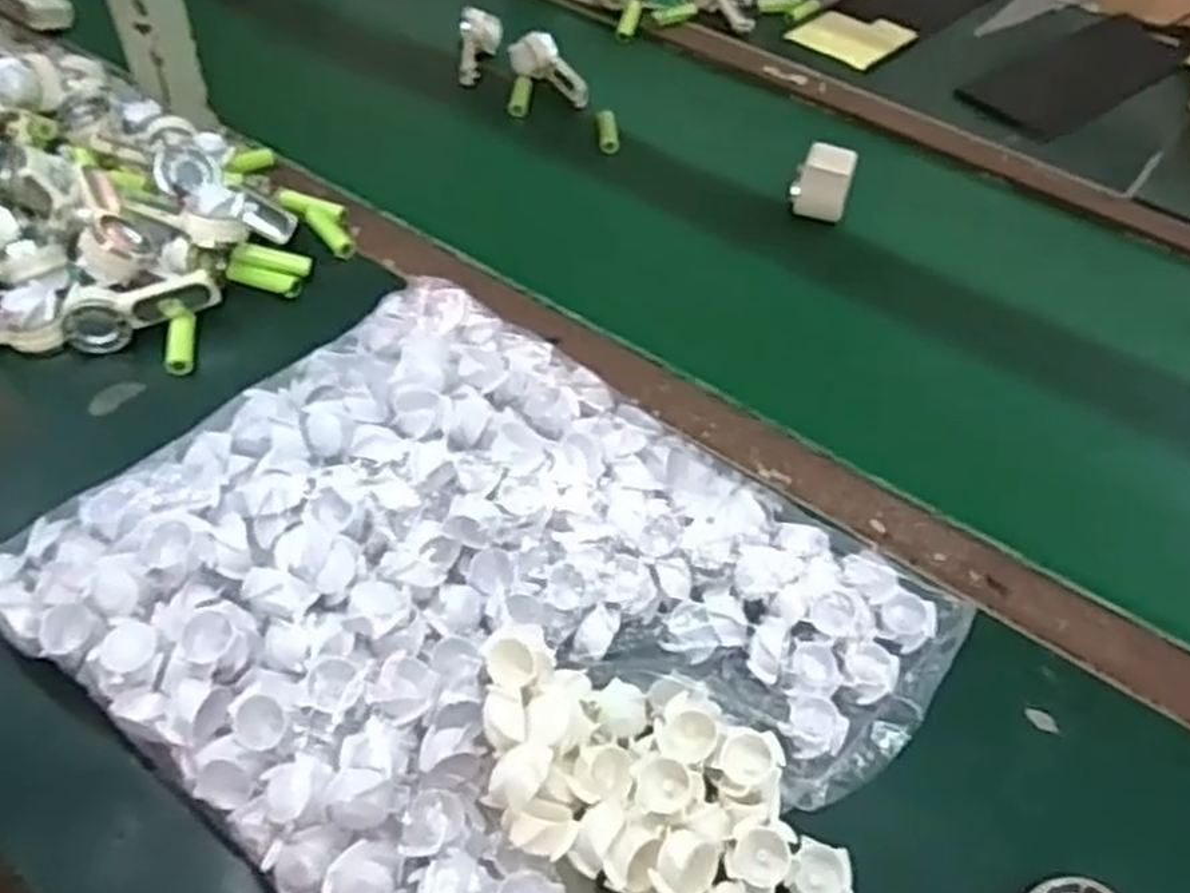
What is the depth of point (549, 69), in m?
0.883
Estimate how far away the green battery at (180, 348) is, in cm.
63.4
